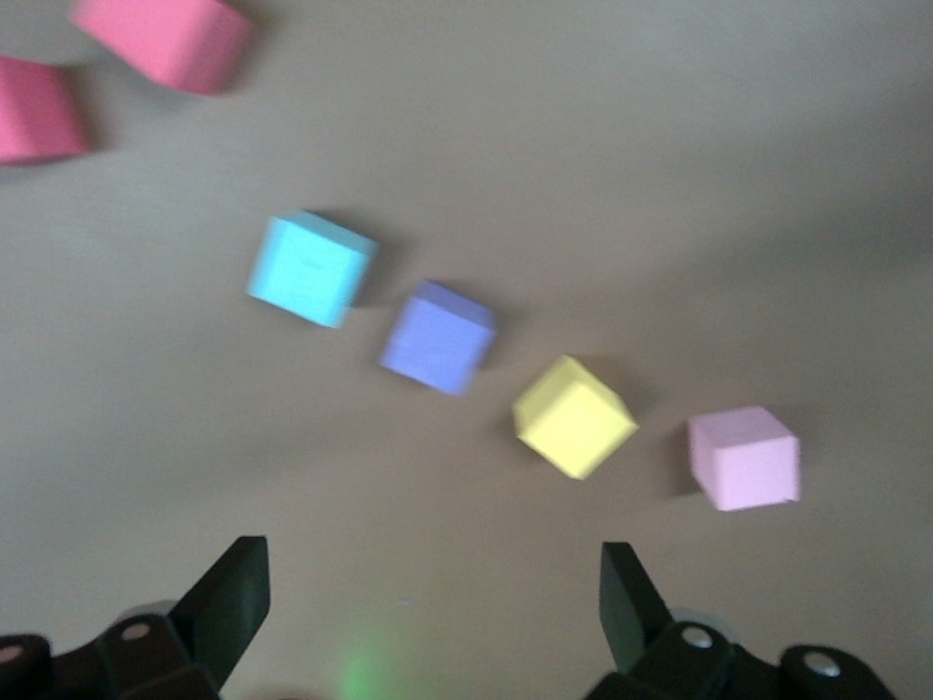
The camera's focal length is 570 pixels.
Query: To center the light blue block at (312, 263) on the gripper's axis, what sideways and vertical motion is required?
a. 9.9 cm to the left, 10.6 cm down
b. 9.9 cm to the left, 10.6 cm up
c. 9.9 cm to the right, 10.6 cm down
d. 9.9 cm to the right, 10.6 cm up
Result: b
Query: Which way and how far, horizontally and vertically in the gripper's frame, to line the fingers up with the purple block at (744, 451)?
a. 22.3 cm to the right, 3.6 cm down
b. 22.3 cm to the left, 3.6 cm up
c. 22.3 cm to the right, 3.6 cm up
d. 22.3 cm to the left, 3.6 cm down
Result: a
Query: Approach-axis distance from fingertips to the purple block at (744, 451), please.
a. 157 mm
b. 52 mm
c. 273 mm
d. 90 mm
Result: c
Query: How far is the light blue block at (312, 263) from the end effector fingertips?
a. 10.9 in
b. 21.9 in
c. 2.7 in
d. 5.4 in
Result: a
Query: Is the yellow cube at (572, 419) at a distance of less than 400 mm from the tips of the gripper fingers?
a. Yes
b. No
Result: a
